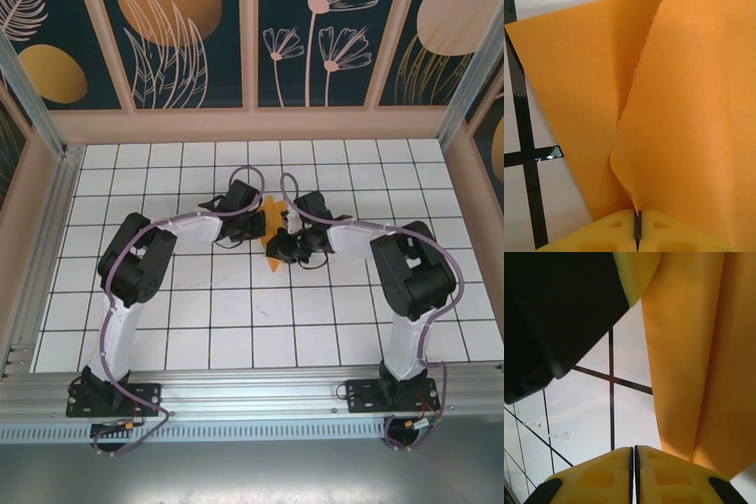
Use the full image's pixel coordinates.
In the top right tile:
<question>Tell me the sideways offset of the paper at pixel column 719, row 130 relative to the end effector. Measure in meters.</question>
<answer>0.026 m to the right or so.</answer>
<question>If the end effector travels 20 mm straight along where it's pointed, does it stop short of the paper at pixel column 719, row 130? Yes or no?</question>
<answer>No.</answer>
